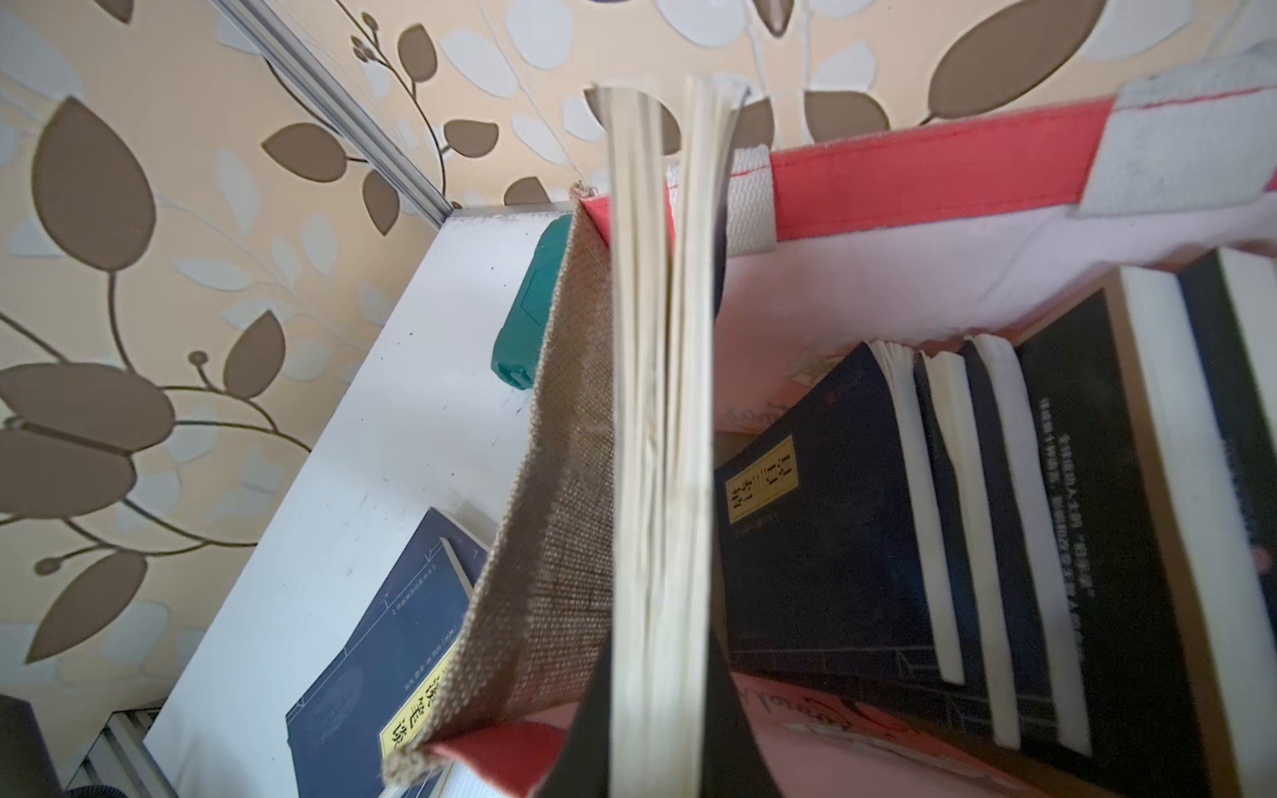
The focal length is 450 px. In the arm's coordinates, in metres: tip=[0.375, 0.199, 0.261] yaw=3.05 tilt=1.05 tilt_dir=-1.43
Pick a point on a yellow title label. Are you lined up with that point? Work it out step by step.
Yellow title label: at (769, 477)
Spot straight below the gripper: (780, 665)
Gap right in the picture: about 0.008 m (measured parallel to the ground, though from here the point appears left of the landing spot)
Gap up in the picture: about 0.094 m
Picture right, in the arm's axes = (cos(yaw), sin(yaw)) = (cos(3.05), sin(3.05)) = (-0.996, 0.091)
Picture up, in the arm's axes = (-sin(yaw), cos(yaw)) = (-0.091, -0.996)
Move = gap right * picture right + gap up * picture up = 0.008 * (-0.996, 0.091) + 0.094 * (-0.091, -0.996) = (-0.017, -0.093) m
Target = tip + move = (0.375, 0.199) + (-0.017, -0.093) = (0.358, 0.106) m
Length of the move = sqrt((-0.017)^2 + (-0.093)^2) = 0.095 m
Lined up (within 0.02 m)? 0.095 >= 0.02, so no
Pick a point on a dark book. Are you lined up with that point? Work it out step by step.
Dark book: at (818, 538)
Spot straight below the gripper: (780, 665)
Gap right in the picture: about 0.032 m
Gap up in the picture: about 0.052 m
Picture right, in the arm's axes = (cos(yaw), sin(yaw)) = (cos(3.05), sin(3.05)) = (-0.996, 0.091)
Picture up, in the arm's axes = (-sin(yaw), cos(yaw)) = (-0.091, -0.996)
Move = gap right * picture right + gap up * picture up = 0.032 * (-0.996, 0.091) + 0.052 * (-0.091, -0.996) = (-0.037, -0.049) m
Target = tip + move = (0.375, 0.199) + (-0.037, -0.049) = (0.338, 0.150) m
Length of the move = sqrt((-0.037)^2 + (-0.049)^2) = 0.061 m
Lined up (within 0.02 m)? 0.061 >= 0.02, so no
